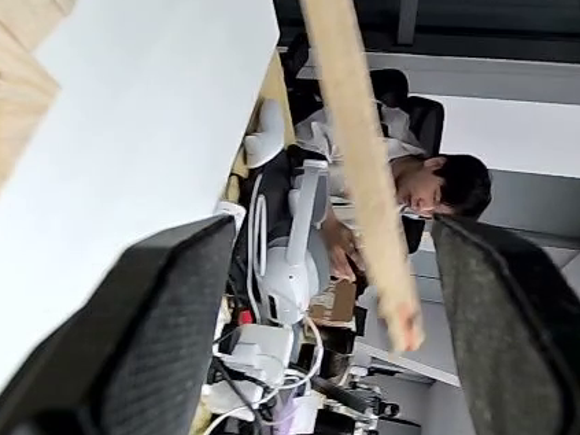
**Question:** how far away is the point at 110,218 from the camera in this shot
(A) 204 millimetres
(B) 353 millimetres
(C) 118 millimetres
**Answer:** B

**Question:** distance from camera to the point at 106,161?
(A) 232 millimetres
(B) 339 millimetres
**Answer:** B

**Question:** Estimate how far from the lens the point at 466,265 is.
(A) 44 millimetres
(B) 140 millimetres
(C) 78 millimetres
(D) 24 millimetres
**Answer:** C

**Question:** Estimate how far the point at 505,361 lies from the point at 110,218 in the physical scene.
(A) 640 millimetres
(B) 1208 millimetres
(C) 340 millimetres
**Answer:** C

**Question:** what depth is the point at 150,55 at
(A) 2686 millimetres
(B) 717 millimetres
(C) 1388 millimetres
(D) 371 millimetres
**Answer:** D

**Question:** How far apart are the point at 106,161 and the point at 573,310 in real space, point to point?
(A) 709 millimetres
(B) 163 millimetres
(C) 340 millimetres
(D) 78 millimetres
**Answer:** C

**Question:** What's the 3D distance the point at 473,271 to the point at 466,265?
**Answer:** 3 millimetres

